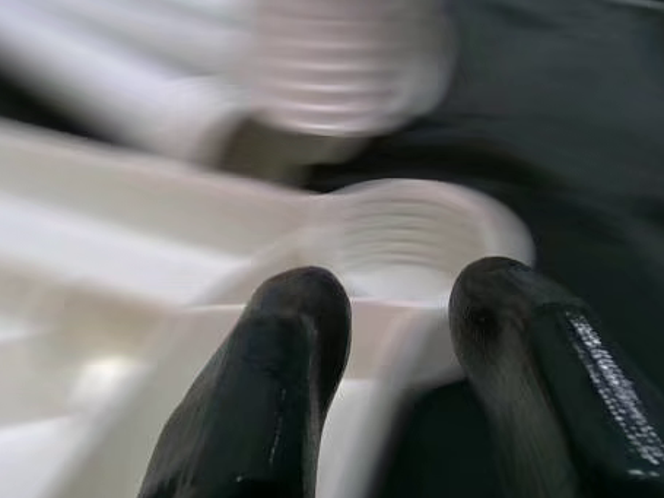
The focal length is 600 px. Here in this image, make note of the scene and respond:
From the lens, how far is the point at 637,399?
6.1cm

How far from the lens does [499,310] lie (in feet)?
0.254

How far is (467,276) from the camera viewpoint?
0.281ft

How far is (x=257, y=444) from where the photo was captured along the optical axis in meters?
0.061

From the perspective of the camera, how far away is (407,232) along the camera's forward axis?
184mm

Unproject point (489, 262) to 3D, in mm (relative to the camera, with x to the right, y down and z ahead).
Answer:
(24, 2, 87)

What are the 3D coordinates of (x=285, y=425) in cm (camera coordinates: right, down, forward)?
(-0.5, 1.9, 6.4)

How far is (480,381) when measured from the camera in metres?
0.079

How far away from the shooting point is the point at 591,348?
6.7 cm

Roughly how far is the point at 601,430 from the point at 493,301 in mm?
24

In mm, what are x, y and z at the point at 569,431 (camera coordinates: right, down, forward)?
(24, 19, 60)

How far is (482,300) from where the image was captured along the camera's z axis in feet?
0.265

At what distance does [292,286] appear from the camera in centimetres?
8.9
